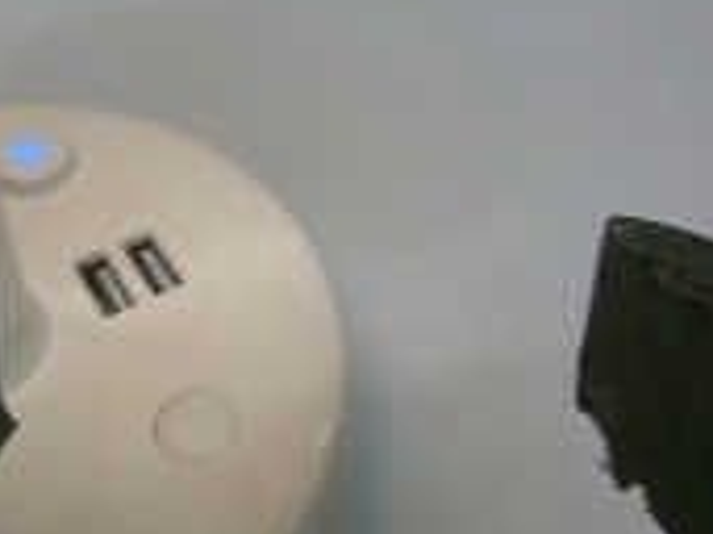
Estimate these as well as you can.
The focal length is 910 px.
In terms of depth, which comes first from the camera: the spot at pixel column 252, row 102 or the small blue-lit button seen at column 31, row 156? small blue-lit button seen at column 31, row 156
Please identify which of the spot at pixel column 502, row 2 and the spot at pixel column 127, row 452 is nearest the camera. spot at pixel column 127, row 452
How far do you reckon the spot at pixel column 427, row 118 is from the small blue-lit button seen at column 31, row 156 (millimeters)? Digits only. 101
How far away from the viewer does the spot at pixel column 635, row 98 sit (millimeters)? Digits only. 235
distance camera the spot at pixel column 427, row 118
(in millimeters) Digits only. 223
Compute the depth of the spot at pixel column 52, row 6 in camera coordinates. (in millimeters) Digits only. 239
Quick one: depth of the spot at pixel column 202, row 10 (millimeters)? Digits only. 243
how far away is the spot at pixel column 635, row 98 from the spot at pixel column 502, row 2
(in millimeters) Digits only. 48
